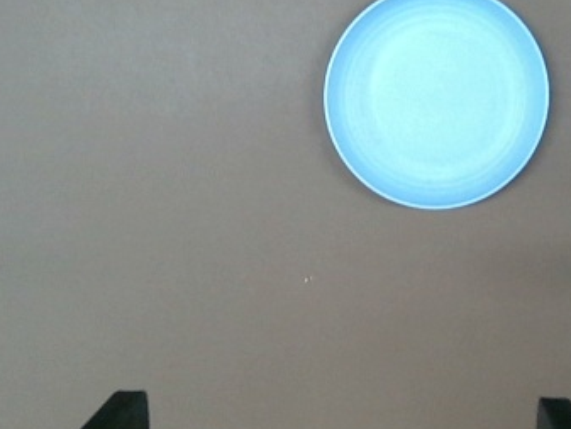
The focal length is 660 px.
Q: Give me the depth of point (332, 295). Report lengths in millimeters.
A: 642 mm
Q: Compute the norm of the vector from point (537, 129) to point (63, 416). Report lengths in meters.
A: 0.557 m
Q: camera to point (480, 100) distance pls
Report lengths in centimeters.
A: 57.2 cm
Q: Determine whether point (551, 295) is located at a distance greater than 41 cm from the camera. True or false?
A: true
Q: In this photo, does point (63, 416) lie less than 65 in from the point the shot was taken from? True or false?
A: true
